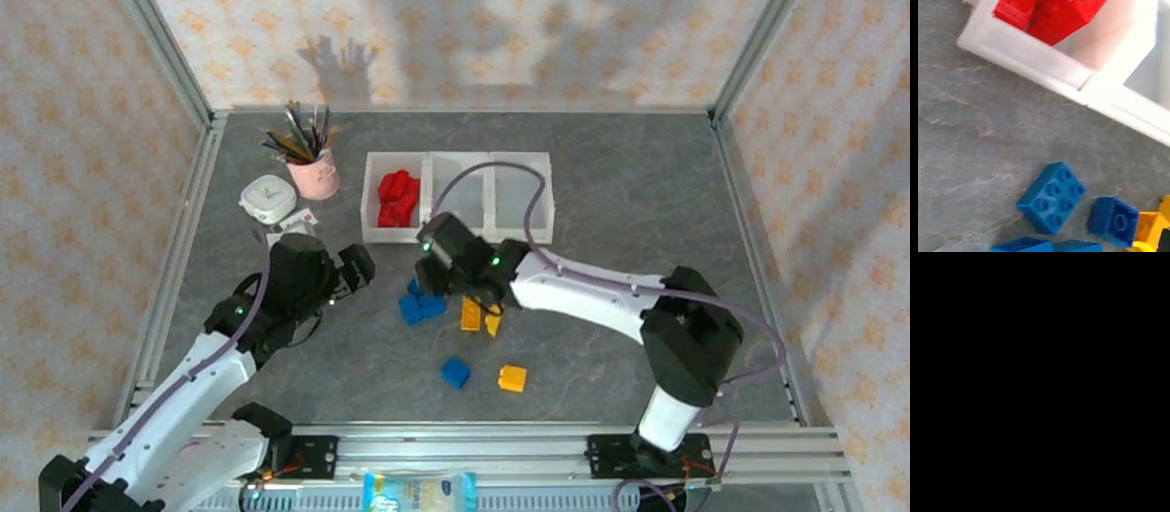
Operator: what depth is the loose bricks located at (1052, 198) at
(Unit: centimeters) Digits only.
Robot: 26.7
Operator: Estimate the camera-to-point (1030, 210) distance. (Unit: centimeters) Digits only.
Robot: 25.8
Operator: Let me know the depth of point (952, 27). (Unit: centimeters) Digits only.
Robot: 26.4
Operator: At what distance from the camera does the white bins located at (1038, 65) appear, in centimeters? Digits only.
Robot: 26.0
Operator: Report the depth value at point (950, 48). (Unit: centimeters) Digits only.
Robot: 25.9
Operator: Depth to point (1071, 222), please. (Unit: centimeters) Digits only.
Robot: 29.7
